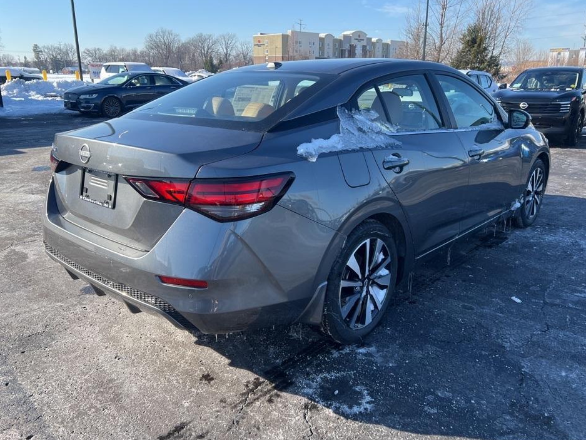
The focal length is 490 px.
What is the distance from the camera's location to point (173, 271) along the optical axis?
7.48ft

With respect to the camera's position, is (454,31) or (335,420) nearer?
(335,420)

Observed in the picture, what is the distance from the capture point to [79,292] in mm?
3772

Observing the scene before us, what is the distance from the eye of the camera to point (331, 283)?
8.96 feet

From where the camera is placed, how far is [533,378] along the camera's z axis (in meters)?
2.76

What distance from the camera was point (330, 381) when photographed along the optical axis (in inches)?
107

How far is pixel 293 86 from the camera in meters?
3.10

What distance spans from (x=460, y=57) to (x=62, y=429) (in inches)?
1444

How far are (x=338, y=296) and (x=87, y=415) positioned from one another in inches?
56.6

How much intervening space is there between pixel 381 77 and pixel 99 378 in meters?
2.54

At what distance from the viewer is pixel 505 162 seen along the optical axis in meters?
4.42

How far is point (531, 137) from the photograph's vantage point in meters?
5.00

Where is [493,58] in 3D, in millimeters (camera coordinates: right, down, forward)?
(14341, -11526, 34503)

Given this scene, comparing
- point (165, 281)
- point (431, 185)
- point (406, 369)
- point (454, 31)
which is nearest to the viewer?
point (165, 281)

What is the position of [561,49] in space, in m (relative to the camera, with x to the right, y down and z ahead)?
(41.63, -26.33, 74.63)

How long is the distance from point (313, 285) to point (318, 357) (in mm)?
599

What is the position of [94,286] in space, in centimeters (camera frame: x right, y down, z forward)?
(-112, 38, 278)

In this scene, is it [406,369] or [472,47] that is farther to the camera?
[472,47]

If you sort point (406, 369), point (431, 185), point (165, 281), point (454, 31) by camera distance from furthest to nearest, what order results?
1. point (454, 31)
2. point (431, 185)
3. point (406, 369)
4. point (165, 281)

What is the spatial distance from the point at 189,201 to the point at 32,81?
3028 centimetres

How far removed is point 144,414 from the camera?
248 cm

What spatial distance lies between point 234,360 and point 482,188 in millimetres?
2520

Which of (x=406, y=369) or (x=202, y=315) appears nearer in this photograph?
(x=202, y=315)
